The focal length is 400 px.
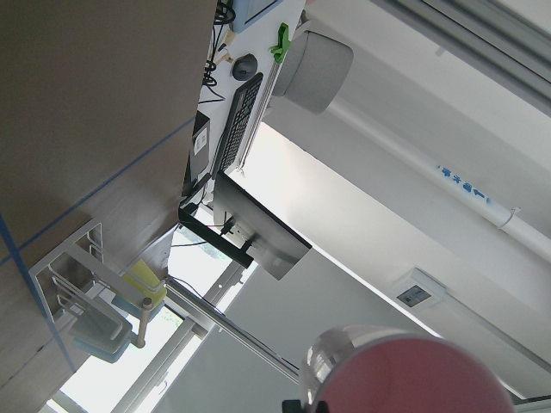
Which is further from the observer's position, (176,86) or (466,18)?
(176,86)

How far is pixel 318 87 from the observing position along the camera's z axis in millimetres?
2139

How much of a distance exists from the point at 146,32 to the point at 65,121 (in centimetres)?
15.0

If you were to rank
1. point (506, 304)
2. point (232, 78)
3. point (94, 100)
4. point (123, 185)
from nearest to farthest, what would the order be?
point (94, 100), point (123, 185), point (232, 78), point (506, 304)

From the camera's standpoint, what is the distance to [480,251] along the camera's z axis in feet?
7.791

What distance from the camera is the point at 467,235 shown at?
2.409m

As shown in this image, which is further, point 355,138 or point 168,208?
point 355,138

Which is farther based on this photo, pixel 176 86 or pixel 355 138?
pixel 355 138

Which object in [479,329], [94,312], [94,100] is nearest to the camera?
[94,100]

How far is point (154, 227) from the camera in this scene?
99.2 centimetres

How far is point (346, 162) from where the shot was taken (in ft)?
8.012

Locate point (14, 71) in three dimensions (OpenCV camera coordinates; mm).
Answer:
(-243, -127, 370)

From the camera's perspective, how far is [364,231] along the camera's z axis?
2.606m

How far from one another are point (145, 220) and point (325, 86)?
149.3cm

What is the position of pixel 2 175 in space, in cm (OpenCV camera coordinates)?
(-30.0, -3.7, 43.6)

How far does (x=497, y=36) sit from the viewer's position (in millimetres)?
422

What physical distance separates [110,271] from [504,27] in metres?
0.621

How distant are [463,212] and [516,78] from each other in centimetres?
223.8

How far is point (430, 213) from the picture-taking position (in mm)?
2413

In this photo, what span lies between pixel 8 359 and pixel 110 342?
0.747ft

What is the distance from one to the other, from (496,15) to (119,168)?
1.830 ft

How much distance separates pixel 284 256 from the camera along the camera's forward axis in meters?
1.182

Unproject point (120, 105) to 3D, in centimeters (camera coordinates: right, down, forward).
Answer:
(-21.4, -14.2, 55.0)
